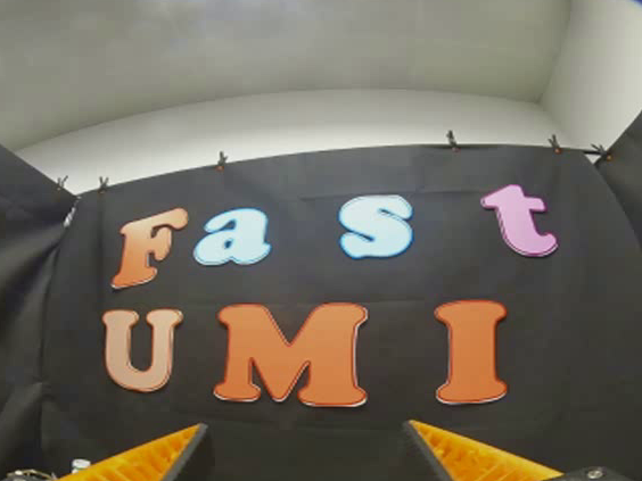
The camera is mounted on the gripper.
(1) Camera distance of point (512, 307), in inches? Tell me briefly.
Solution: Looking through the camera, point (512, 307) is about 33.7 inches away.
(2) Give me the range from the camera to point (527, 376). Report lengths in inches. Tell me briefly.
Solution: Measured from the camera, point (527, 376) is 30.0 inches away.
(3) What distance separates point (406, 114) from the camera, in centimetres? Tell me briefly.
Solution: The range from the camera to point (406, 114) is 198.8 centimetres.
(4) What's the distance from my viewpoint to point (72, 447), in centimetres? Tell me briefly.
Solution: The distance from the camera to point (72, 447) is 88.2 centimetres.
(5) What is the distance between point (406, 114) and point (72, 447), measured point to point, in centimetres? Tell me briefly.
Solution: The estimated distance from point (72, 447) to point (406, 114) is 239.1 centimetres.
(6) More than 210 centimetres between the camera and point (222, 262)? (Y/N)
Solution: N
